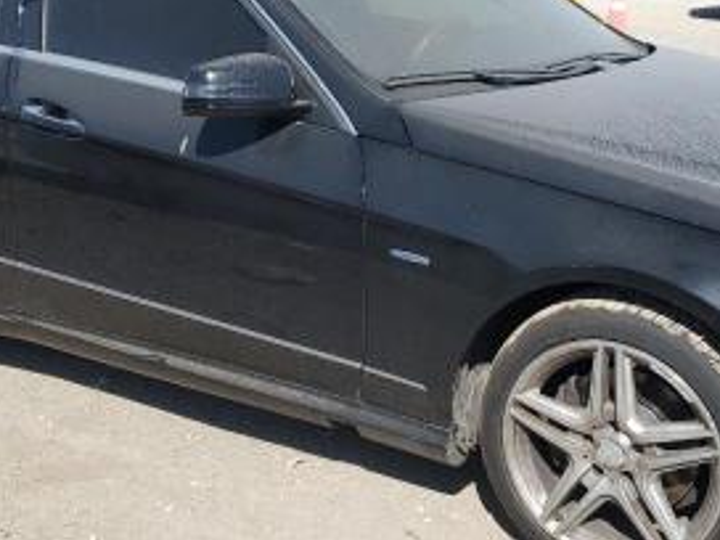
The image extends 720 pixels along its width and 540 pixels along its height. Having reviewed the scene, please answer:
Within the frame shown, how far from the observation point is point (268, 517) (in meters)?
3.72

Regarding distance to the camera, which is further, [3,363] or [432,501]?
[3,363]

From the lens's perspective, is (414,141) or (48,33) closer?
(414,141)

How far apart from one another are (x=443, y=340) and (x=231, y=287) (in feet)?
2.12

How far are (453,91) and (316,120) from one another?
40 centimetres

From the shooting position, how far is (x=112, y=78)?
12.8 ft

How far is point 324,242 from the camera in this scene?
3531 millimetres

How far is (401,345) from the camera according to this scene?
137 inches

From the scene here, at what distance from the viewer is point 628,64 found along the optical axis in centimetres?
431

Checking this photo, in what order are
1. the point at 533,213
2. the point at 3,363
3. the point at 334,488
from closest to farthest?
1. the point at 533,213
2. the point at 334,488
3. the point at 3,363

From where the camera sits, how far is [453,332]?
3.40 metres

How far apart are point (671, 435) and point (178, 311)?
4.70ft

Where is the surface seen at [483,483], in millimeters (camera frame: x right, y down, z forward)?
(350, 605, 3887)

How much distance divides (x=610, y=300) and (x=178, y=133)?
1.28 m

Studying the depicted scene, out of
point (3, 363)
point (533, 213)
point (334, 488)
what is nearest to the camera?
point (533, 213)

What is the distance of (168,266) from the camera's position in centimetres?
383

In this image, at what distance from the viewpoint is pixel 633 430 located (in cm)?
322

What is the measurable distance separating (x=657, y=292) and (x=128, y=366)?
1.68m

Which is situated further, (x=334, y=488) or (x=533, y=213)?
(x=334, y=488)

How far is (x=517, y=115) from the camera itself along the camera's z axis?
11.6ft

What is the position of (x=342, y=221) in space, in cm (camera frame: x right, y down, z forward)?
(-4, -13, 349)

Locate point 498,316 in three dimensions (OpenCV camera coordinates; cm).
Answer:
(34, 11, 336)

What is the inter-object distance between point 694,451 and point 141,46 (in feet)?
6.27
